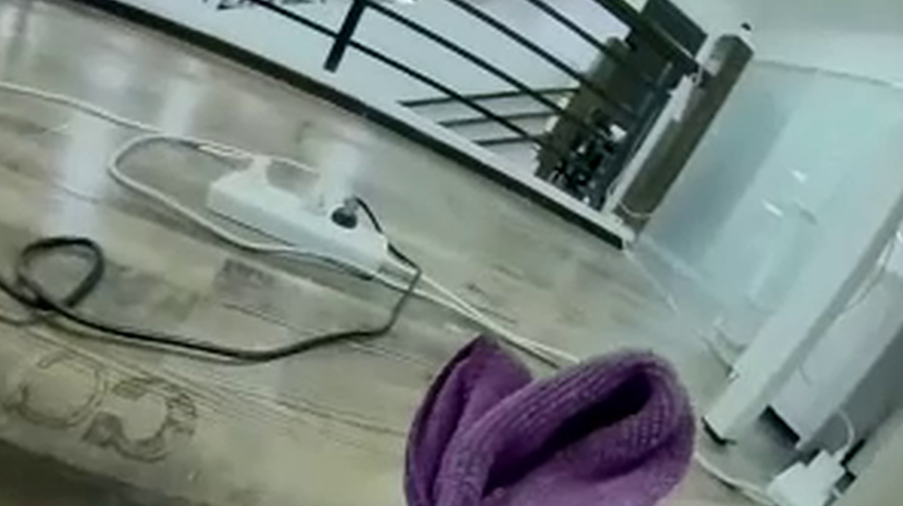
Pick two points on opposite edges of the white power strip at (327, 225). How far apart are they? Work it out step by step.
True size ≈ 22.6 cm
Endpoints: (219, 180), (388, 250)
Apparent size = √((388 - 219)² + (250 - 180)²) = 183 px
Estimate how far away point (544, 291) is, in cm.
90.7
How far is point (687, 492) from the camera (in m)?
0.490
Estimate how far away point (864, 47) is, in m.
2.883
